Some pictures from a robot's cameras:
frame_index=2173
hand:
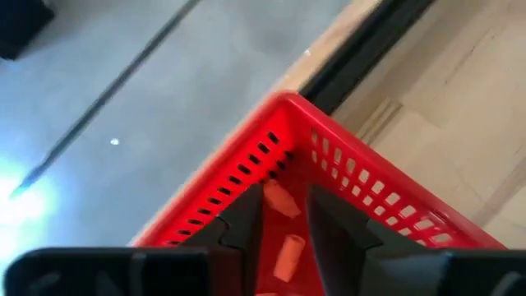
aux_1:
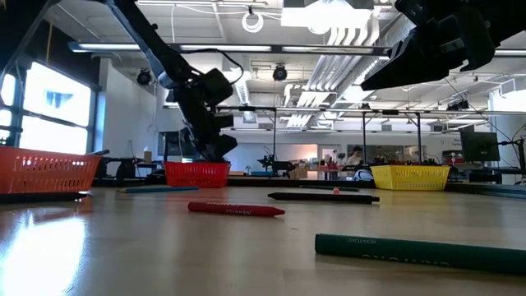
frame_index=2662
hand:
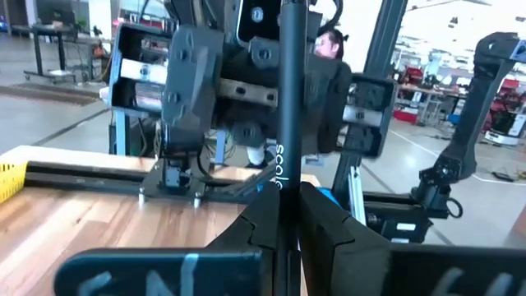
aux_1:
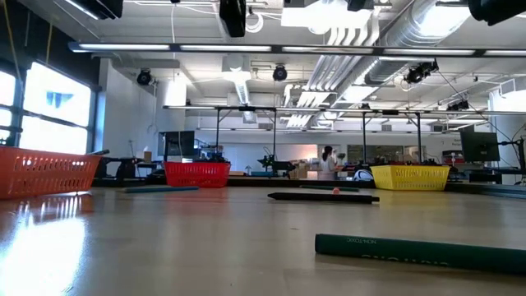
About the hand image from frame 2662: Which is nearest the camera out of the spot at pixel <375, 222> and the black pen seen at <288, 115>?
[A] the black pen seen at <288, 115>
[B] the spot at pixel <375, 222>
A
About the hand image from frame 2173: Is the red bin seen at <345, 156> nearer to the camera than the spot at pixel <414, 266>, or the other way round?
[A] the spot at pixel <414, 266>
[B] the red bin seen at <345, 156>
A
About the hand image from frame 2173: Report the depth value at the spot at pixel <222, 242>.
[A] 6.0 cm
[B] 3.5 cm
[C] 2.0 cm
A
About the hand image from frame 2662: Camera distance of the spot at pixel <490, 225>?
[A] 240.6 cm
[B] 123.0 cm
A
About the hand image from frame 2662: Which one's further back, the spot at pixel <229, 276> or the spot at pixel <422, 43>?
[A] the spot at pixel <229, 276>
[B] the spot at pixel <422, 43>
B
